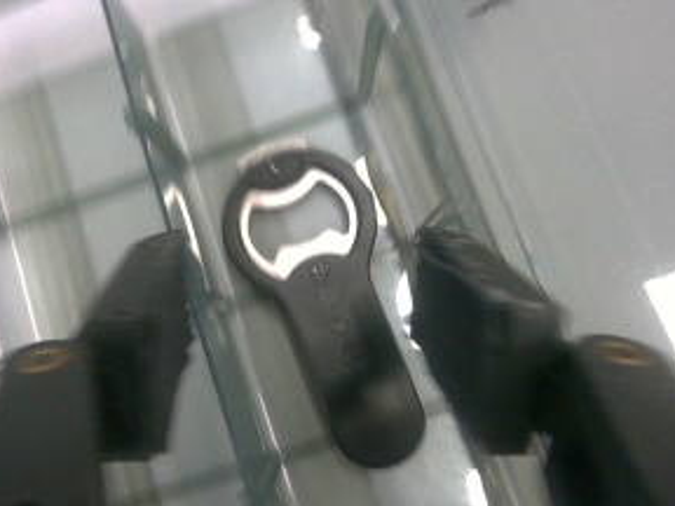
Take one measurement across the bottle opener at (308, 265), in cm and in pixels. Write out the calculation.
Real span: about 9.5 cm
Opposite edges: (282, 150), (354, 462)
Span in pixels = sqrt((354 - 282)^2 + (462 - 150)^2) = 320 px
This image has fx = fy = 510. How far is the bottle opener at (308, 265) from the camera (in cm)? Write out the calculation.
Distance from the camera = focal length * real span / span in pixels = 510 * 9.5 / 320 = 15.1 cm
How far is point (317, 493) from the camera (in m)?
0.152
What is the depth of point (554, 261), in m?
0.152
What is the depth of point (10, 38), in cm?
18.0
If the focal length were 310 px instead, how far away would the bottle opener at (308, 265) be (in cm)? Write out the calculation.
Distance from the camera = focal length * real span / span in pixels = 310 * 9.5 / 320 = 9.2 cm
